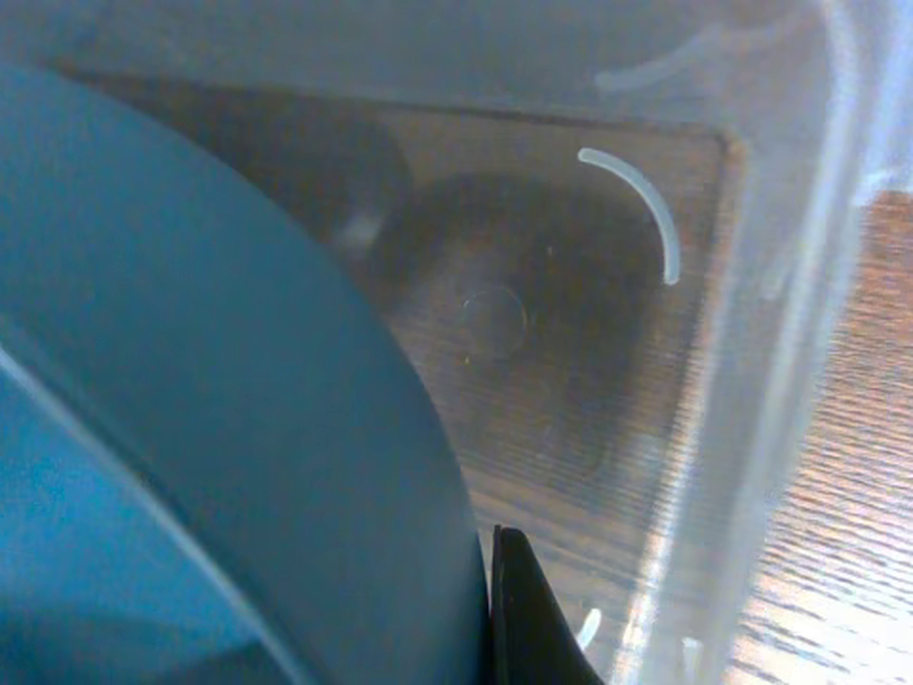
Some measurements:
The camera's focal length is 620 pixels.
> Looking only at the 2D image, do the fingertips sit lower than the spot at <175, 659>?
No
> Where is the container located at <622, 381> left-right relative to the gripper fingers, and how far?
Right: 0.042 m
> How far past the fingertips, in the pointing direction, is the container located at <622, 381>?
0.066 m
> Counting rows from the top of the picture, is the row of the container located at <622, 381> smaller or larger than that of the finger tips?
Smaller
